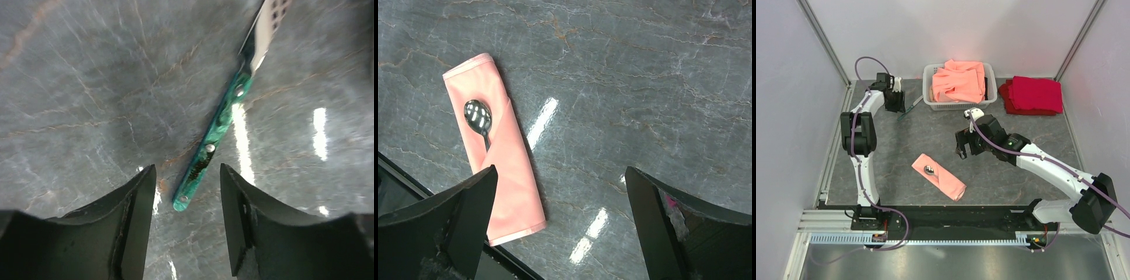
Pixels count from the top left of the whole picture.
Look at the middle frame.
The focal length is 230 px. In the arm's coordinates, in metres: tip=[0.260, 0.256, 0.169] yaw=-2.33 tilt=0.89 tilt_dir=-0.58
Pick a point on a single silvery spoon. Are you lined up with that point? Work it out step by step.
Single silvery spoon: pixel (478, 117)
Going straight down, the gripper lands at: (587, 156)
Offset right in the image: about -0.142 m
Offset up in the image: about 0.053 m
Image right, in the arm's axes = (cos(yaw), sin(yaw)) = (cos(-2.33), sin(-2.33)) = (-0.688, -0.725)
Image up, in the arm's axes = (-sin(yaw), cos(yaw)) = (0.725, -0.688)
Move = offset right * image right + offset up * image up = -0.142 * (-0.688, -0.725) + 0.053 * (0.725, -0.688) = (0.136, 0.066) m
New position = tip + move = (0.260, 0.256) + (0.136, 0.066) = (0.396, 0.322) m
Distance to move = sqrt(0.136^2 + 0.066^2) = 0.151 m
Lined up (within 0.02 m)? 0.151 >= 0.02, so no
